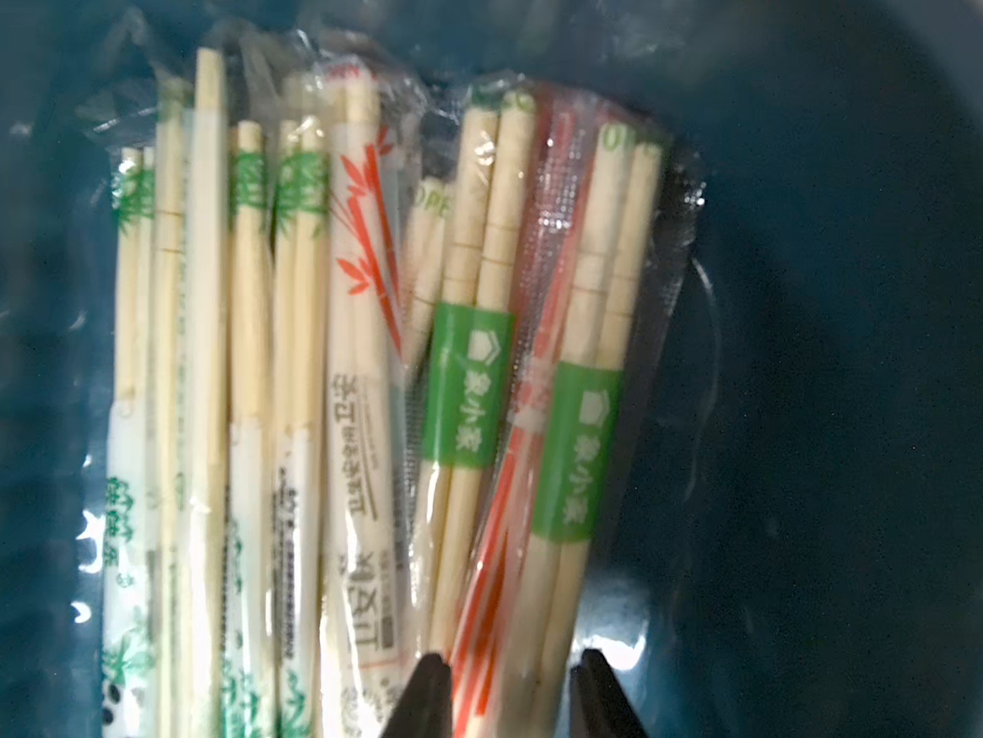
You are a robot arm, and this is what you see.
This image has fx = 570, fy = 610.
Operator: lateral/vertical alignment correction for the red-striped sleeve at pixel 533,389
Robot: Right: 0.002 m / up: 0.042 m.
Operator: How far must the jaws travel forward to reach the level of the red-striped sleeve at pixel 533,389?
Robot: Around 0.019 m.
